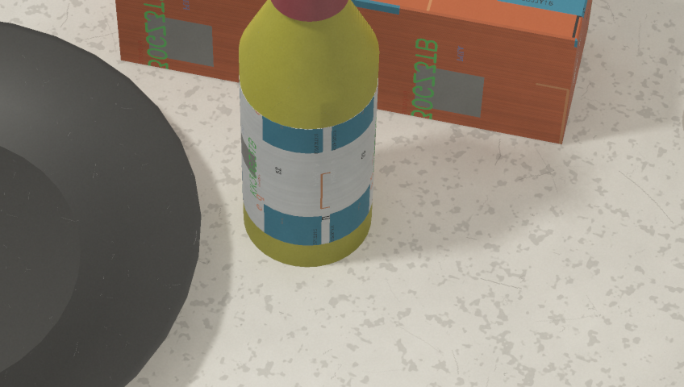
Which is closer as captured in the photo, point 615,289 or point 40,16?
point 615,289

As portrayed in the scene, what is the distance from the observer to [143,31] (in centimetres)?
94.2

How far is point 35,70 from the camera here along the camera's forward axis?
934 millimetres

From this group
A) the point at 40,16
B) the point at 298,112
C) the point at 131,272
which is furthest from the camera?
the point at 40,16

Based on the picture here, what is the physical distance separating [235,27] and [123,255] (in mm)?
114

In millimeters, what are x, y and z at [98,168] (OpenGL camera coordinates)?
(-103, 10, -911)

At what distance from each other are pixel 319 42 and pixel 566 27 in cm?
13.3

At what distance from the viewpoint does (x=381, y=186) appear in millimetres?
920

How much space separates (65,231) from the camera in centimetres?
89.7

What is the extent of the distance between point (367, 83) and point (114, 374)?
0.15 m

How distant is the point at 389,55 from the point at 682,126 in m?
0.14

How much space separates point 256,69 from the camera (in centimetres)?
81.6

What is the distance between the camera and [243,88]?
830 mm

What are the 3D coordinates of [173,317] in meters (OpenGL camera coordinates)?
(-0.066, -0.049, -0.847)

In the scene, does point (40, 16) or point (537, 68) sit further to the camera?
point (40, 16)

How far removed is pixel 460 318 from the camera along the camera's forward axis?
879mm

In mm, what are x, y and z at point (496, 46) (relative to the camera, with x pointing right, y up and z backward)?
(64, 61, -897)

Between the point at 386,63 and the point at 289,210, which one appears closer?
the point at 289,210

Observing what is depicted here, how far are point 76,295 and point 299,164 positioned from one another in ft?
0.36

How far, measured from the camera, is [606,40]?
975mm

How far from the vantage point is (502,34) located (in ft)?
2.92

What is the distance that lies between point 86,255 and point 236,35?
0.12m

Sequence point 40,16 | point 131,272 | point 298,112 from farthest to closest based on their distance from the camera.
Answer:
point 40,16, point 131,272, point 298,112
